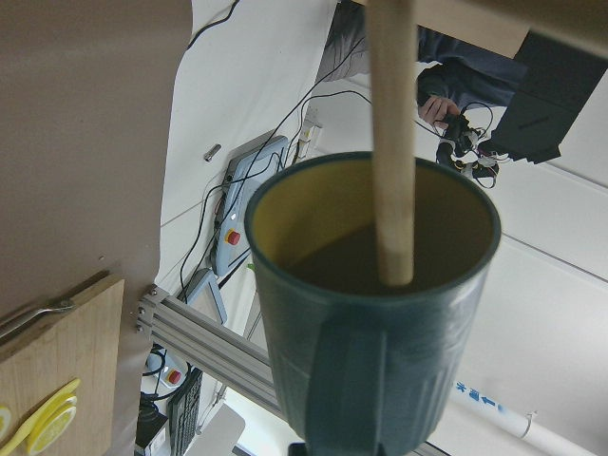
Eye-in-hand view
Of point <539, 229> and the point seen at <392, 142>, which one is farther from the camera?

point <539, 229>

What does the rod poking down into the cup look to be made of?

Light-coloured wood

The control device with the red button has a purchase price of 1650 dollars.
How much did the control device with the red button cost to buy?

It cost 1650 dollars.

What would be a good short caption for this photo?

Wooden stick over a metal cup

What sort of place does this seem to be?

It looks like a robotics lab or workshop, with cables, control devices and metal framing around.

